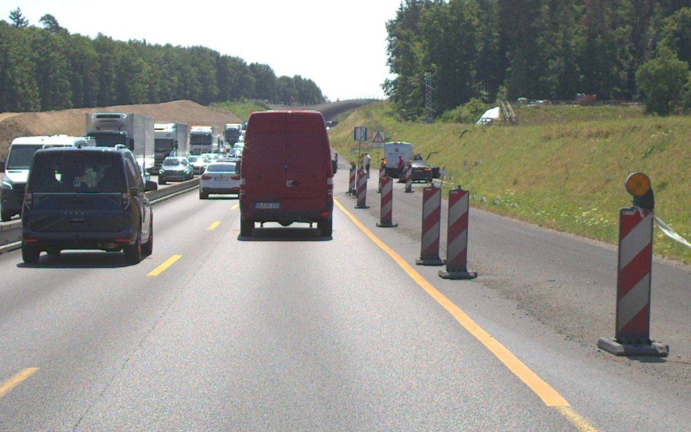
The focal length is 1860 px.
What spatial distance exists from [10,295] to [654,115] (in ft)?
191

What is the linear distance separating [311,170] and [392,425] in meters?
26.7

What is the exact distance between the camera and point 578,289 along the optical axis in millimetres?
23704

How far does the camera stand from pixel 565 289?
23703mm

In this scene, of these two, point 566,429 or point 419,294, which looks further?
point 419,294

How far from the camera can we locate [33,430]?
1094cm

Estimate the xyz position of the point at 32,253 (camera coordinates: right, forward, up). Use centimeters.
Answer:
(-469, 2782, -57)

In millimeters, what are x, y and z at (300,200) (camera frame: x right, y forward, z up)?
(-915, 37698, 312)

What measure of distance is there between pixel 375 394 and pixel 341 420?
142 centimetres

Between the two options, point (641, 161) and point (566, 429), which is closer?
point (566, 429)

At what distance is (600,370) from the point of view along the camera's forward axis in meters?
14.4

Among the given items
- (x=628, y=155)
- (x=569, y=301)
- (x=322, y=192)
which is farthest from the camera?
(x=628, y=155)

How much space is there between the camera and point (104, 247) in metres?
27.6

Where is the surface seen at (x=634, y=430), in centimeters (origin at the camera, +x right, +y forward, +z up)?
(170, 1106, -125)

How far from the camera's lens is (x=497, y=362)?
48.7ft

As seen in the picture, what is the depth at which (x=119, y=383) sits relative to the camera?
13249 mm

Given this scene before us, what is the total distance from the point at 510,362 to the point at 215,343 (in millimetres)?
2773

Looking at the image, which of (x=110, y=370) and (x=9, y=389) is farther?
(x=110, y=370)

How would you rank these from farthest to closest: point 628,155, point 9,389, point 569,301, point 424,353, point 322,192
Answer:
point 628,155 > point 322,192 > point 569,301 > point 424,353 > point 9,389

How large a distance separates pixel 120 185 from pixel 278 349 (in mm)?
12435

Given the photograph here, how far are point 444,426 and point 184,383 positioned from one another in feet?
8.75

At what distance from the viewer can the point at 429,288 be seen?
23448 mm

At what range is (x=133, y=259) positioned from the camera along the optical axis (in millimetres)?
29658
